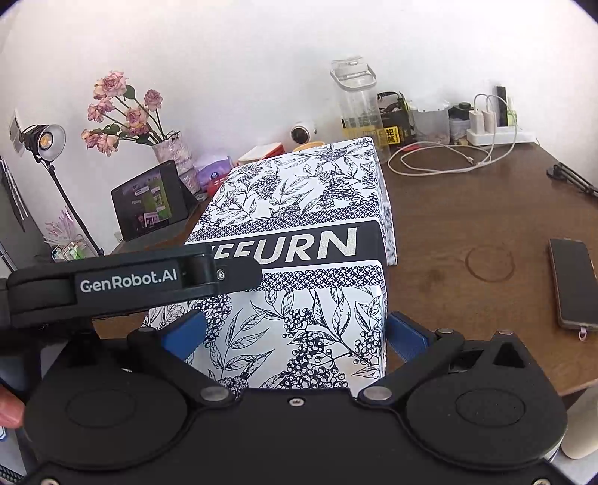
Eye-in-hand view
[request] Compared with the point at 501,72, is the point at 211,432 closer to the camera?
[reply] Yes
[request] How far is the point at 501,72 located from the point at 176,361?
[reply] 37.9 inches
[request] Is the point at 395,336 more distant from the camera than 2 inches?
[reply] Yes
